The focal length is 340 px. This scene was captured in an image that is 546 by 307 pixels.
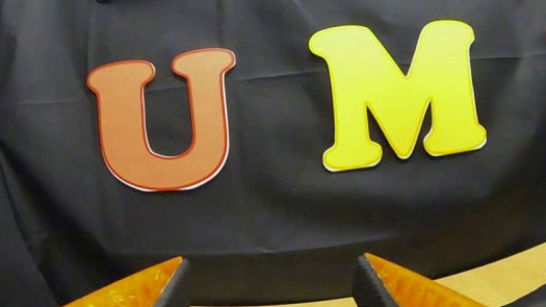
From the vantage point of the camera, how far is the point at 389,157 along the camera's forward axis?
594 millimetres

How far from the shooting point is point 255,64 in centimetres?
58.6

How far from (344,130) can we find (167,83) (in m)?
0.34

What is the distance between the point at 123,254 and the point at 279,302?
0.35m

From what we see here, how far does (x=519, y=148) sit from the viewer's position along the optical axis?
1.873ft

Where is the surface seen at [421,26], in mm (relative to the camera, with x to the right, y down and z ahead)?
(288, -272, 551)

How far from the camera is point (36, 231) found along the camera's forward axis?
60.8cm

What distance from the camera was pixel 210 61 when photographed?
585 millimetres

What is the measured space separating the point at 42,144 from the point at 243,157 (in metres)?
0.44

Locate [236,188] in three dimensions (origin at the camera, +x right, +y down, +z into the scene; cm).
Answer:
(-6.7, 7.5, 60.7)

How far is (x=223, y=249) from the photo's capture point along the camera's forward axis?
2.034ft

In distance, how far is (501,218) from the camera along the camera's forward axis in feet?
2.01

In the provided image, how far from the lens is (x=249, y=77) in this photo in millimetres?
588

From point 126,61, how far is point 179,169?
10.26 inches

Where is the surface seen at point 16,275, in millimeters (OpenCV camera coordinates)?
(-590, 337, 551)

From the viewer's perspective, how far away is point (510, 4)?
51.9 cm

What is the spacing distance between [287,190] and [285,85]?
217mm

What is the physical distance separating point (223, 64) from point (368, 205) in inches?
15.93
